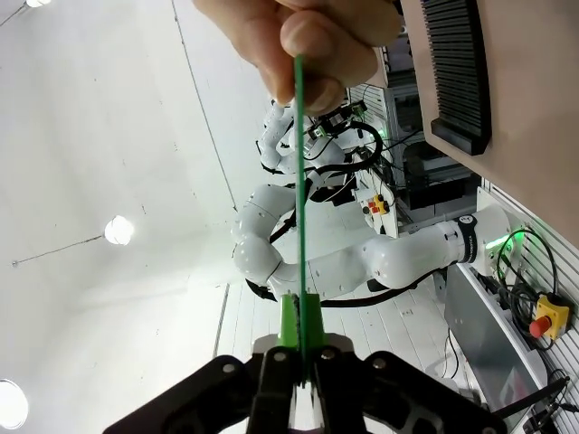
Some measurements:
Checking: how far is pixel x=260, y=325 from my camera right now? 347.2 cm
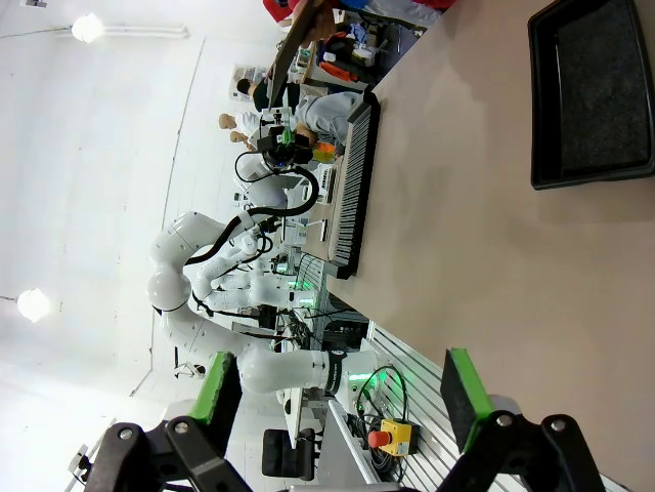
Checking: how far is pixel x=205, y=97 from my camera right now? 465.7 cm
